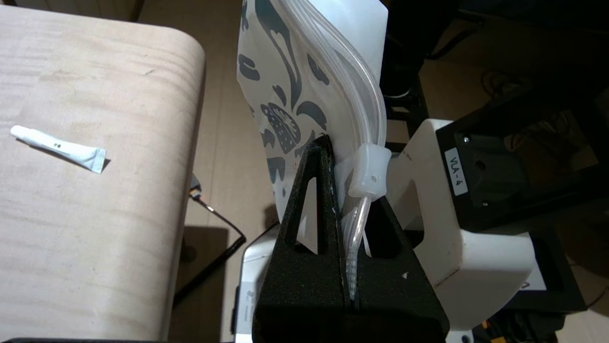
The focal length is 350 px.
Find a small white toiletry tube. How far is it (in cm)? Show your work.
Pixel: (58, 148)
Edges: (16, 125), (106, 163)
Size in pixels = √((106 - 16)² + (163 - 125)²) = 98 px
Real size ≈ 7.5 cm
Depth = focal length × real size / size in pixels = 350 × 7.5 / 98 = 26.8 cm
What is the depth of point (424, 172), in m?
0.314
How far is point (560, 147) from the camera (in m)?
1.525
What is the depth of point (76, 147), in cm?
26.7
